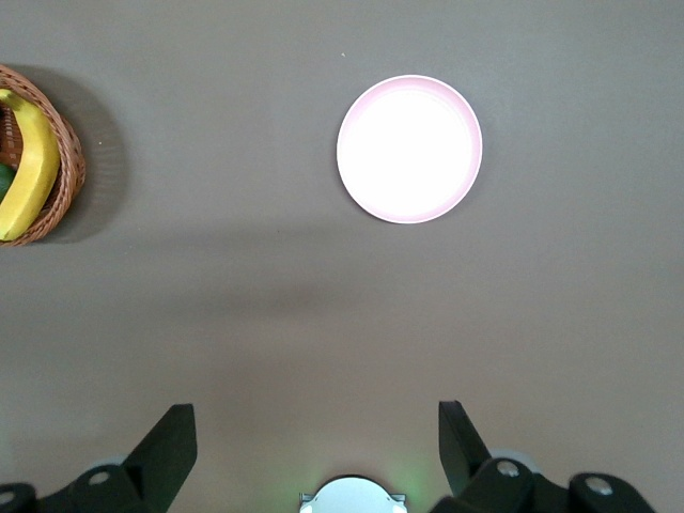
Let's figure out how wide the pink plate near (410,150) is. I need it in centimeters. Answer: 19.9 cm
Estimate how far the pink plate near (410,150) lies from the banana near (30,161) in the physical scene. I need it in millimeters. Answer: 518 mm
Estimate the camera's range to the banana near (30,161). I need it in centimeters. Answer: 55.4 cm
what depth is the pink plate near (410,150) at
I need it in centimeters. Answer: 57.5 cm
